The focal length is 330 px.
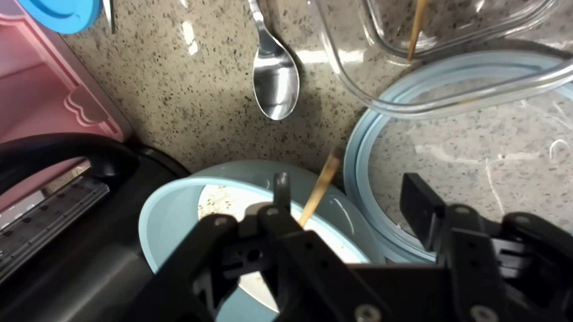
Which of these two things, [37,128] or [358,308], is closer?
[358,308]

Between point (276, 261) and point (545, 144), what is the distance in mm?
205

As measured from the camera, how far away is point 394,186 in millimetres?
272

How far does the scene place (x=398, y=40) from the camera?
0.697 feet

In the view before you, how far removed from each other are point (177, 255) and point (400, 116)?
0.442 ft

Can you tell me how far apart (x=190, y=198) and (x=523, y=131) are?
0.261 m

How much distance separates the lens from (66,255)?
0.267m

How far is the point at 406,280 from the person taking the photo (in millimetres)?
91

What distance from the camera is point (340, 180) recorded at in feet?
0.944

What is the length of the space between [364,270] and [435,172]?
0.182 meters

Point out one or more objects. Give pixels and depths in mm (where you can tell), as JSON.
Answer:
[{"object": "spoon", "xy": [276, 82], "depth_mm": 241}, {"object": "blue-rimmed lid", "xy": [358, 156], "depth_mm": 259}, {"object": "wooden chopstick", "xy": [319, 192]}]

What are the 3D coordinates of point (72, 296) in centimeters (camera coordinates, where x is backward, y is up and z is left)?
(-26.1, -10.7, 17.2)

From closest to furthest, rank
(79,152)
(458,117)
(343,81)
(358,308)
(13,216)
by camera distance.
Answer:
(358,308)
(343,81)
(458,117)
(79,152)
(13,216)

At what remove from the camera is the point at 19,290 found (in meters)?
0.241

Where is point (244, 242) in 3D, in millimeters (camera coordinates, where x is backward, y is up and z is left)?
(-115, -28, 15)

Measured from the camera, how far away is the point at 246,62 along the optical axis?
26.2 cm

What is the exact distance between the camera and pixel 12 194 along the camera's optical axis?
0.926 ft

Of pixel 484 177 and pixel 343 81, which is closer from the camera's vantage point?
pixel 343 81
